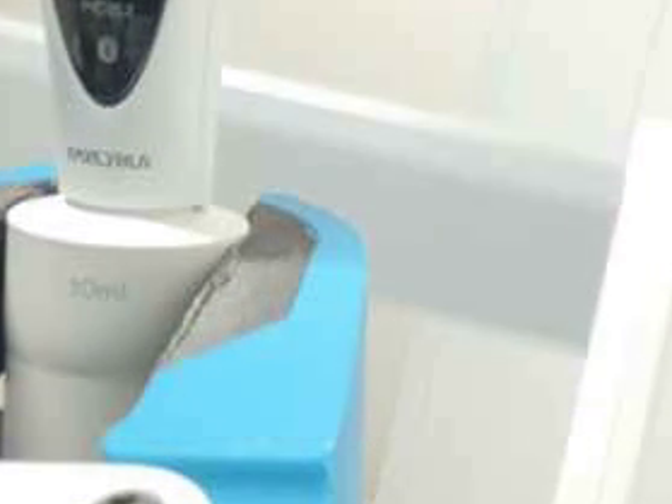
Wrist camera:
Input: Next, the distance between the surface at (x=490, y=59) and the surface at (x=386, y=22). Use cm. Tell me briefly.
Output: ~59.5 cm
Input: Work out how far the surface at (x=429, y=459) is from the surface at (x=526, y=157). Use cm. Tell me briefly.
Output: 29.3 cm
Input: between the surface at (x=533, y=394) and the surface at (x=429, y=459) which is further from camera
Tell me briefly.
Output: That's the surface at (x=429, y=459).
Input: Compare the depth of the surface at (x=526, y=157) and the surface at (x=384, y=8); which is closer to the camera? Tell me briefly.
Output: I'd say the surface at (x=526, y=157).
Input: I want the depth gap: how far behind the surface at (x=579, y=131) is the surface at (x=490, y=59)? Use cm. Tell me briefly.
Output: Around 9.2 cm deeper.
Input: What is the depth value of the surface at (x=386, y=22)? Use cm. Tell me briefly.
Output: The depth is 109.4 cm.
